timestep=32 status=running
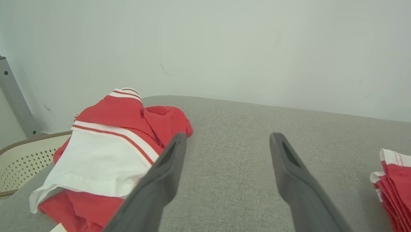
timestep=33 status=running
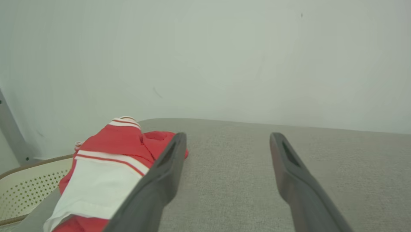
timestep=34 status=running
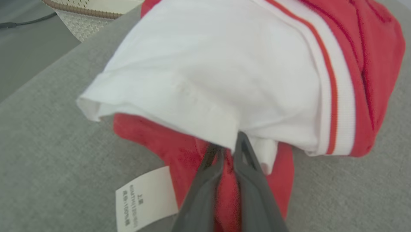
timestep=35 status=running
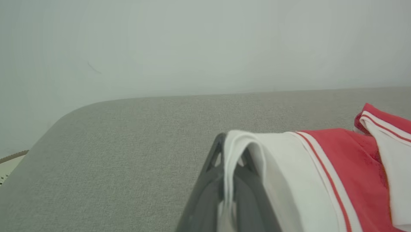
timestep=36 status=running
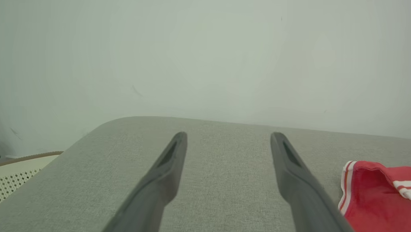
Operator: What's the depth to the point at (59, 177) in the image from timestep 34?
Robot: 0.100 m
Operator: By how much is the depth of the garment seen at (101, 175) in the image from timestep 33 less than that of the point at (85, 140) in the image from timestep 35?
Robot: 0.052 m
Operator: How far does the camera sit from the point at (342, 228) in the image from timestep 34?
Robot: 0.087 m
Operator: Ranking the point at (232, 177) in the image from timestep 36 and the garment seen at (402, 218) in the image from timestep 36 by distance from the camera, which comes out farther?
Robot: the point at (232, 177) in the image from timestep 36
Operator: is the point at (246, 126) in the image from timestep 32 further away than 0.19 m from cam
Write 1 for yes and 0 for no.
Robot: 1
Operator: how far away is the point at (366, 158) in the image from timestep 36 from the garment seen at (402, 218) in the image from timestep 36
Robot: 0.187 m
